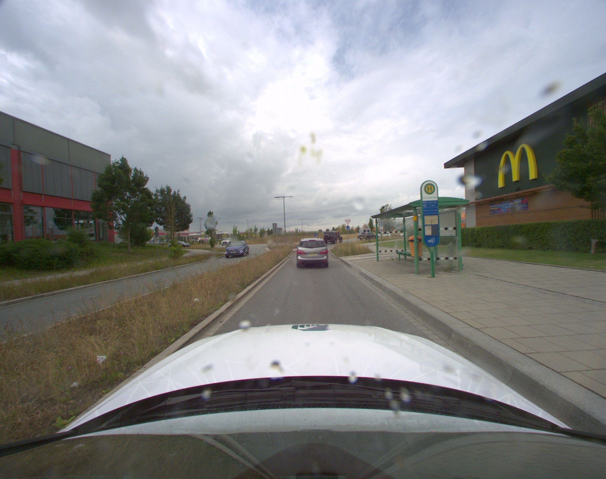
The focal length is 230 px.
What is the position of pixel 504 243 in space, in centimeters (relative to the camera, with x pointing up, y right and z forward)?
(-32, 1163, 1336)

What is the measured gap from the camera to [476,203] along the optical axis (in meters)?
24.0

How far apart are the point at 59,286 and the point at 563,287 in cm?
1543

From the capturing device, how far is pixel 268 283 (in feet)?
25.8

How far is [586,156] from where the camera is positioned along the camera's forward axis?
8348mm

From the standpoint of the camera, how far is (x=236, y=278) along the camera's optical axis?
7.50m

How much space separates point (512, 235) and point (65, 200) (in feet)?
122

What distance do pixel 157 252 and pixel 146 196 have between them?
6.22 m

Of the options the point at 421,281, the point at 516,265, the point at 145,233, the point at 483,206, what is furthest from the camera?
the point at 145,233

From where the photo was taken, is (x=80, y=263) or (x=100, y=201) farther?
(x=100, y=201)

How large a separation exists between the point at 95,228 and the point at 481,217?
42122 mm

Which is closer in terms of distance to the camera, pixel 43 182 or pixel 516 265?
pixel 516 265

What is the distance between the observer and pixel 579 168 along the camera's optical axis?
8.40m

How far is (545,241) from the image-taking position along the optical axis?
11.0 metres

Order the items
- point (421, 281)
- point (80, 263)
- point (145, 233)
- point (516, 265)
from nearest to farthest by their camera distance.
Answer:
point (421, 281), point (516, 265), point (80, 263), point (145, 233)

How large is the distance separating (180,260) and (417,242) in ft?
52.2

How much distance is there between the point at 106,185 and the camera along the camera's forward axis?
19.9m

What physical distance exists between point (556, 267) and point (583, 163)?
5464mm

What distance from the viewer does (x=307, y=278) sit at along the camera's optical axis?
8644 millimetres

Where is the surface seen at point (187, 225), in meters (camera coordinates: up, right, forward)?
(1.63, -15.87, 30.12)

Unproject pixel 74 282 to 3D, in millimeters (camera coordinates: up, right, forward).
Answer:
(-1813, -9683, 9419)

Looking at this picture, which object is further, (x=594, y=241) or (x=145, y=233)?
(x=145, y=233)

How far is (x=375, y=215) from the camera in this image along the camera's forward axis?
12179 millimetres
